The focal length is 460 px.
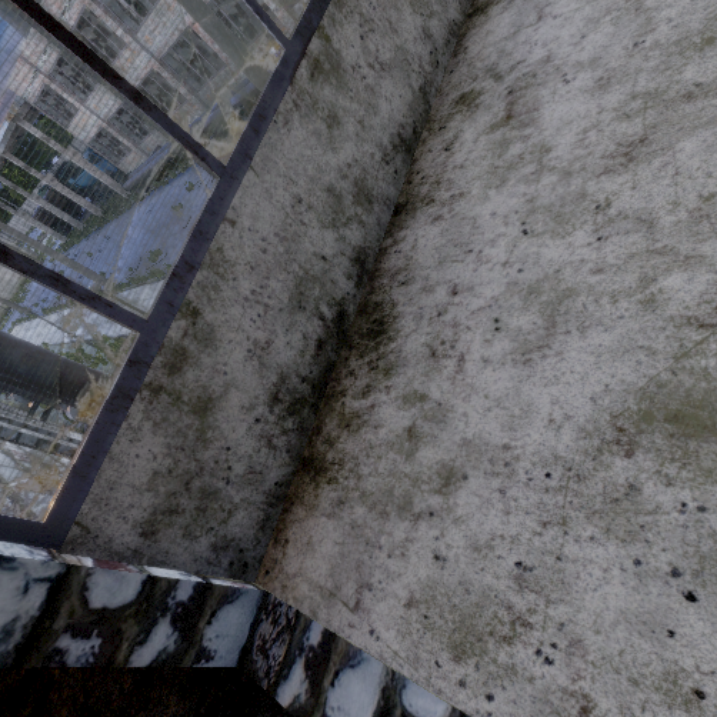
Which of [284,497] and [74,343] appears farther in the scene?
[74,343]

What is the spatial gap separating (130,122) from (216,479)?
44.1 meters

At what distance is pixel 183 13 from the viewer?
22780 millimetres

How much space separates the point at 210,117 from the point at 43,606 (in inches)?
1116

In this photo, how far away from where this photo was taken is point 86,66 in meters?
1.64

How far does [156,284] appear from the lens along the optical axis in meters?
22.8

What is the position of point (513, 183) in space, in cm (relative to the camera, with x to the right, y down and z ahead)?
(70, -78, 207)

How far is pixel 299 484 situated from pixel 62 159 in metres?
89.4

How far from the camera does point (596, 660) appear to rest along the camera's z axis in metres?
1.05

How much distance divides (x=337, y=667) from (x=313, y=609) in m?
0.25

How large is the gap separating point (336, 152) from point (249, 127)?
483 mm

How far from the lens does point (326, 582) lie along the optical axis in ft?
5.67

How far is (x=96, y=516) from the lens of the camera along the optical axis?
1595 mm

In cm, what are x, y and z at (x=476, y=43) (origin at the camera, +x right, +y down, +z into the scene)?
(72, -189, 287)

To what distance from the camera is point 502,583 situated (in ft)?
4.22

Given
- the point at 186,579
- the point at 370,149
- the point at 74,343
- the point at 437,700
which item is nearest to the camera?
the point at 437,700

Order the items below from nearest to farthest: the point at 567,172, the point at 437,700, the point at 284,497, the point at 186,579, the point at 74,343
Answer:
the point at 437,700
the point at 186,579
the point at 567,172
the point at 284,497
the point at 74,343

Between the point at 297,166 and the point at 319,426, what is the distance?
1.21 m

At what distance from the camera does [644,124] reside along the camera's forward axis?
5.66 ft

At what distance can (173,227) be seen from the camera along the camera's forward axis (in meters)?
25.6

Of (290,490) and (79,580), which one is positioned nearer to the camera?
(79,580)

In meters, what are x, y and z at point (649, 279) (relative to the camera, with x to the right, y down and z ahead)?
(0.93, -0.25, 1.43)
